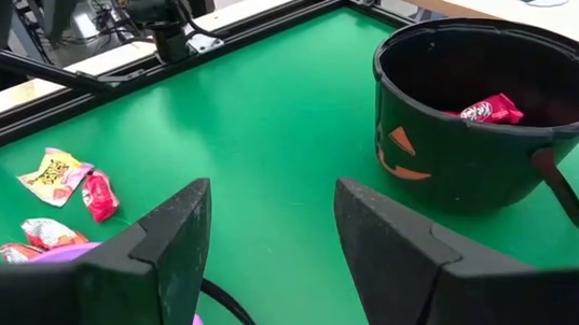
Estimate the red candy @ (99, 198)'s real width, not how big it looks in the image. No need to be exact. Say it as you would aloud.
thirty-four millimetres
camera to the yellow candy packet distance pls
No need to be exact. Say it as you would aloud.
four hundred fifty-nine millimetres
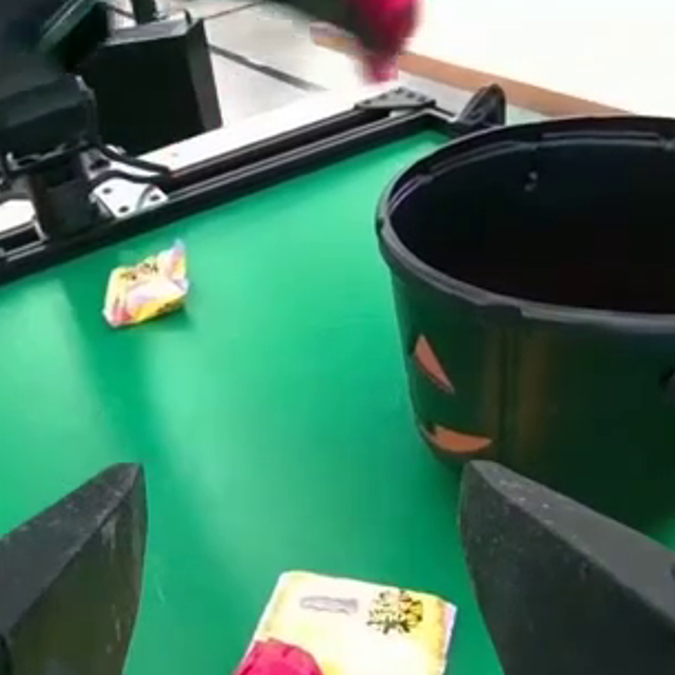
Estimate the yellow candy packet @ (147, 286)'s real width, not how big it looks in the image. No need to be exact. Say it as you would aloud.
sixty-eight millimetres
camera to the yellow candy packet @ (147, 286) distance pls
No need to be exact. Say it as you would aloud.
five hundred thirty-four millimetres
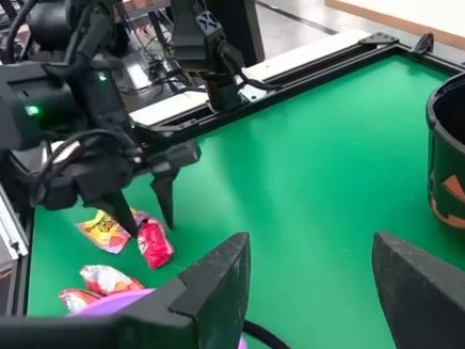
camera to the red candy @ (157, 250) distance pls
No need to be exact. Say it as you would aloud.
four hundred eleven millimetres
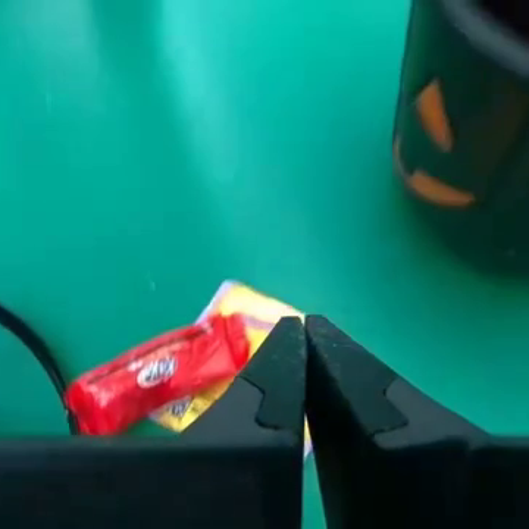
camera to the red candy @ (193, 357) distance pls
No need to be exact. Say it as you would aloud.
two hundred twelve millimetres
